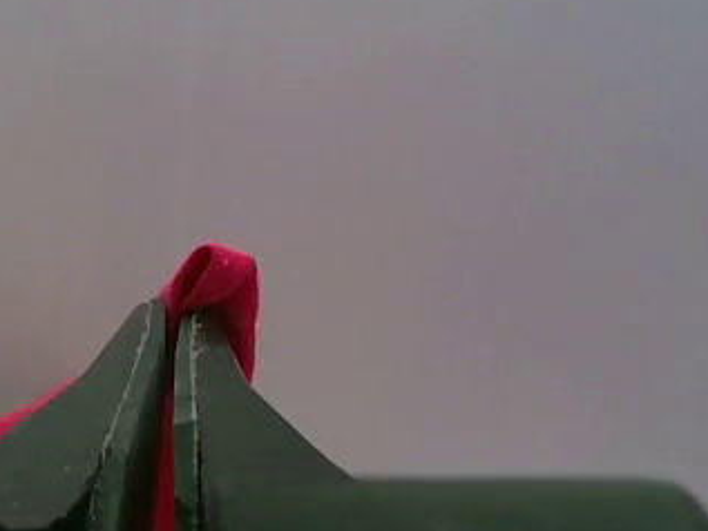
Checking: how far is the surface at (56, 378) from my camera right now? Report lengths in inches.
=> about 45.0 in
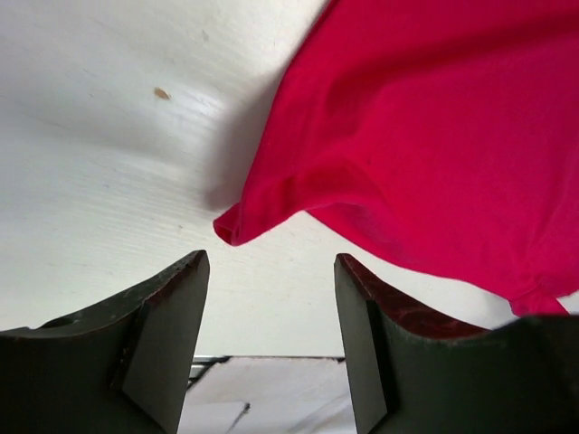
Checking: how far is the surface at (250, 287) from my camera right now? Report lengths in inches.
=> about 10.6 in
